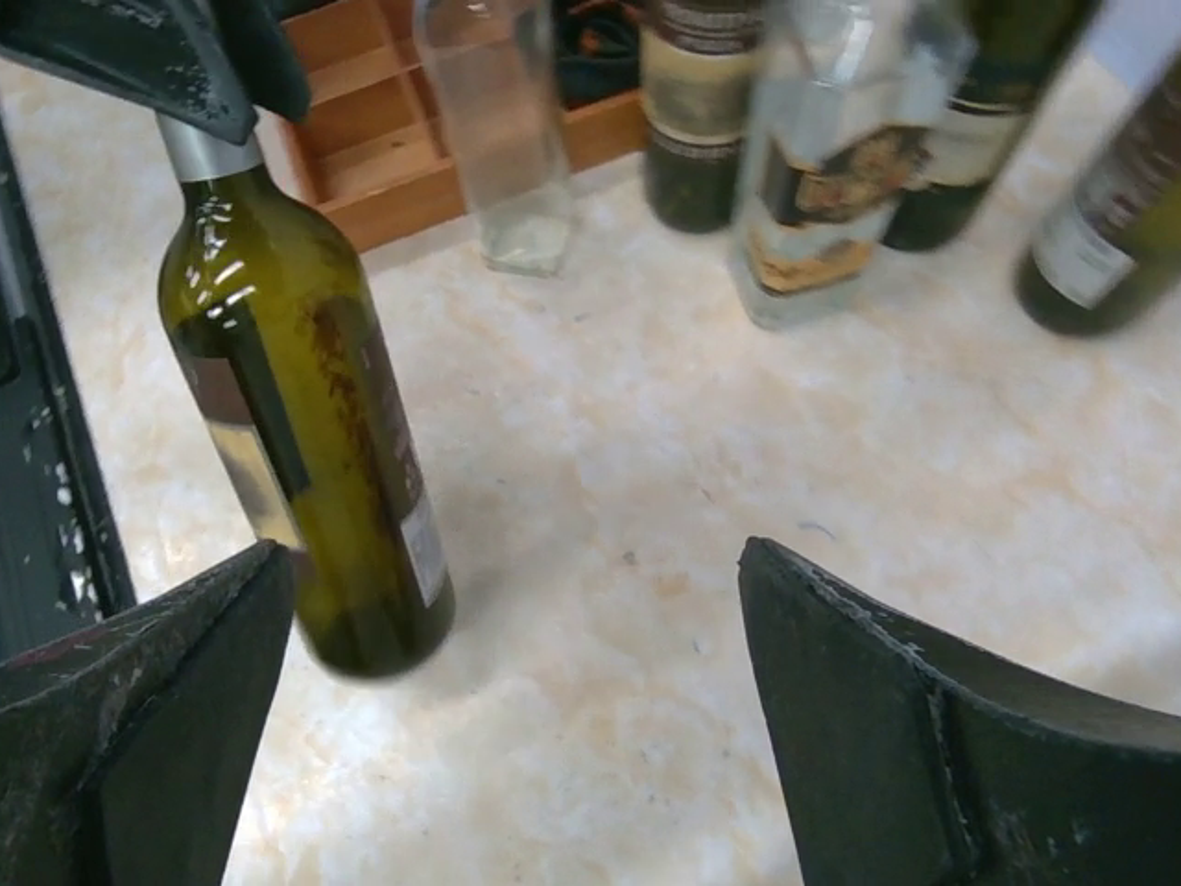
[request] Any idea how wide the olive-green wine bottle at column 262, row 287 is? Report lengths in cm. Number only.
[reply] 6.9
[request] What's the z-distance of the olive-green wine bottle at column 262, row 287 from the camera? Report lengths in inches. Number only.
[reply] 10.2
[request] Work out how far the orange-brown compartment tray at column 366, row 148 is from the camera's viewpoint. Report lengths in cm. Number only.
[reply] 56.1
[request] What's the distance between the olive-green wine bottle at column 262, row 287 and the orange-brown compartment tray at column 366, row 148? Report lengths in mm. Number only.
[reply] 341
